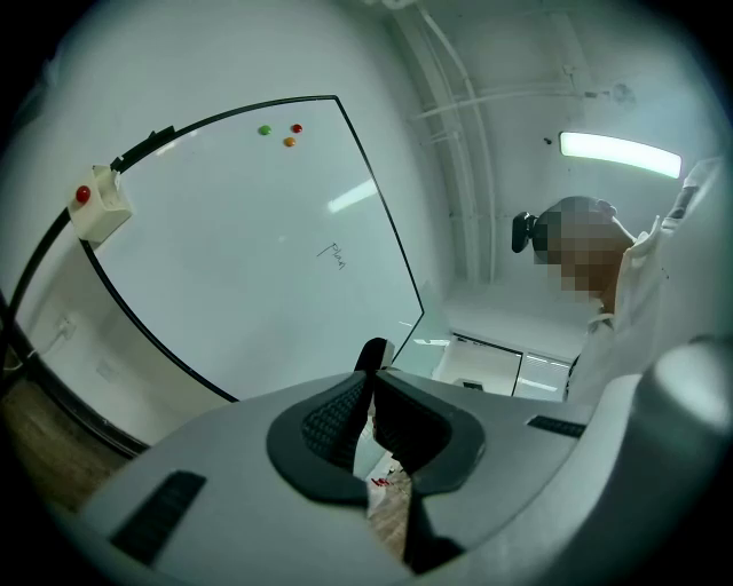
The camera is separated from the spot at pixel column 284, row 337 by 487 mm.
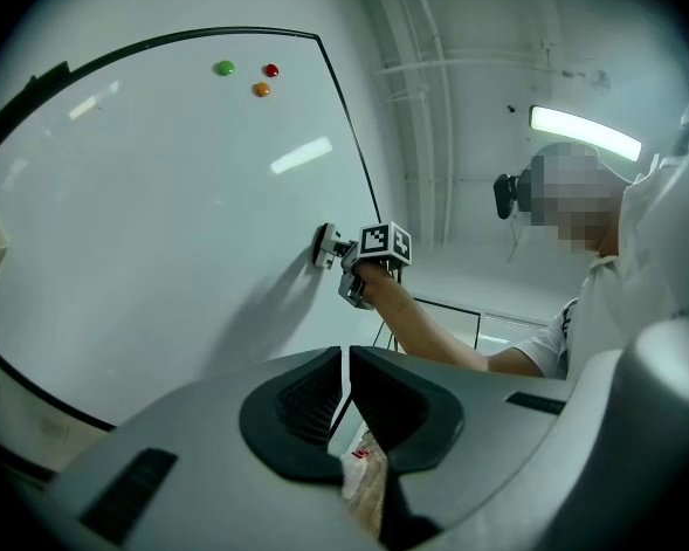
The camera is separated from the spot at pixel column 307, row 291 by 436 mm.
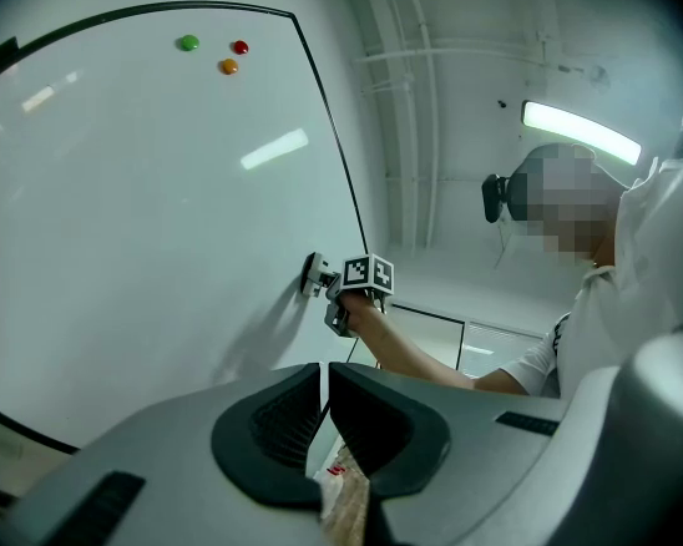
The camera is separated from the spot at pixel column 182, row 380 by 217 mm.
